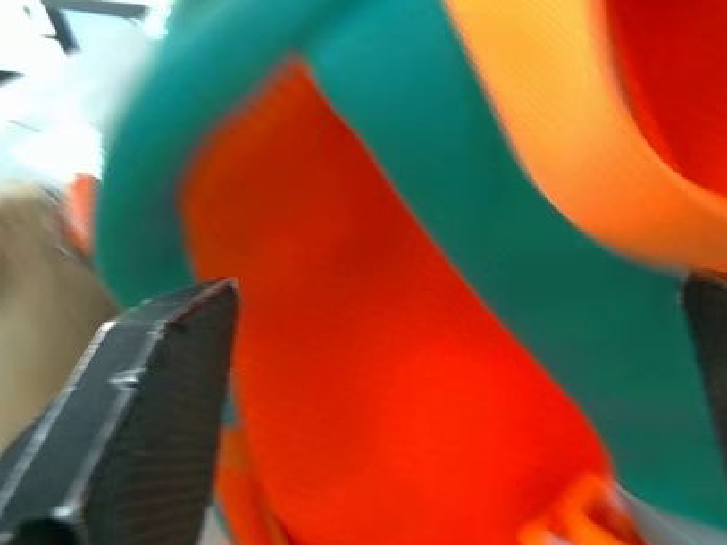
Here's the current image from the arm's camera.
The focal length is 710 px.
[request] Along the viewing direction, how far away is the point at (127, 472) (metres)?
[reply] Somewhere near 0.067 m.
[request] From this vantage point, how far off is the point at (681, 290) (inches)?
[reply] The depth is 3.7 in.
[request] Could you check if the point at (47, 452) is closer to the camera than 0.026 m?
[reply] No
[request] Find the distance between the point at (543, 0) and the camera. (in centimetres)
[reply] Estimated at 7.7 cm.
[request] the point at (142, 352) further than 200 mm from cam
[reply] No
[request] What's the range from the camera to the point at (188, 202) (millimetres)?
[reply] Looks like 116 mm.
